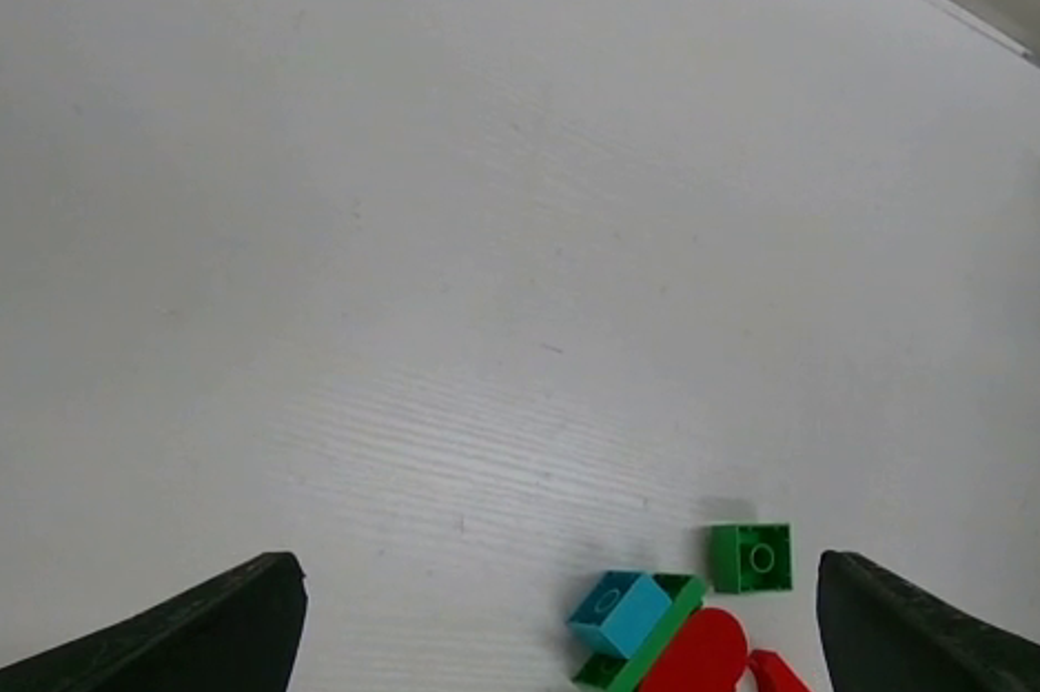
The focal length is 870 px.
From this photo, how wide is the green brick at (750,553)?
That'd be about 38 mm.
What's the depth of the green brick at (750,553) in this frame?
I'd estimate 396 mm.
